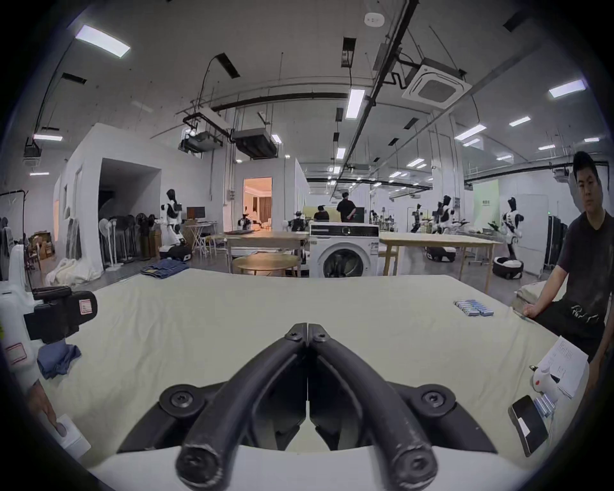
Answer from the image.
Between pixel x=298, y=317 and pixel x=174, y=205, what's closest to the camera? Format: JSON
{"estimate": "pixel x=298, y=317"}
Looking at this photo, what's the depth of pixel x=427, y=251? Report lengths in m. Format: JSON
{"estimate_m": 3.77}
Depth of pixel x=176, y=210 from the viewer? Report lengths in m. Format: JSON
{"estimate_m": 3.10}
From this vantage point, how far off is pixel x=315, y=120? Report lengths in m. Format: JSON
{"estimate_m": 6.53}
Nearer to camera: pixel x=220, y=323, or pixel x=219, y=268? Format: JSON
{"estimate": "pixel x=220, y=323"}
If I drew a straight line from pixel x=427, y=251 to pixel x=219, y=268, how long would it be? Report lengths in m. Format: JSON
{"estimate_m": 4.58}
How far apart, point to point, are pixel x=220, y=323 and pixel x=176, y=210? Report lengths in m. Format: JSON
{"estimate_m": 3.70}
